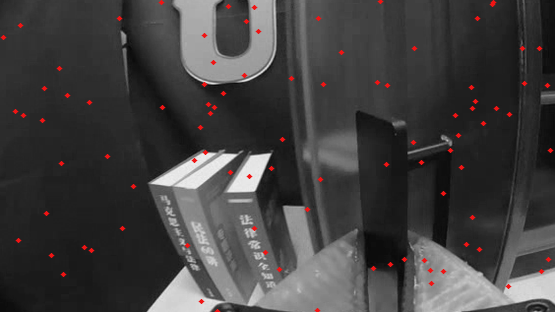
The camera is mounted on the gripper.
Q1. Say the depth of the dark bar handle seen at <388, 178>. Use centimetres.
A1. 11.2

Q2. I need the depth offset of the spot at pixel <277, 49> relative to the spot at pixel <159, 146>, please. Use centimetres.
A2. -15.1

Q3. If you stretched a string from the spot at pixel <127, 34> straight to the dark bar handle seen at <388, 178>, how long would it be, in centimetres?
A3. 90.5

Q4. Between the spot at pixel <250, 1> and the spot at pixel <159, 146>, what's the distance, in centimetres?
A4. 51.5

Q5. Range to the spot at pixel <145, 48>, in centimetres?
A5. 78.6

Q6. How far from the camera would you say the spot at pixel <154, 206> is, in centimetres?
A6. 87.0

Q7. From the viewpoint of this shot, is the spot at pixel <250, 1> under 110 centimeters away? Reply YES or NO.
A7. YES

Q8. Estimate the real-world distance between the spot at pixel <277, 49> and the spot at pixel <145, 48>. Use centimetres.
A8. 38.7

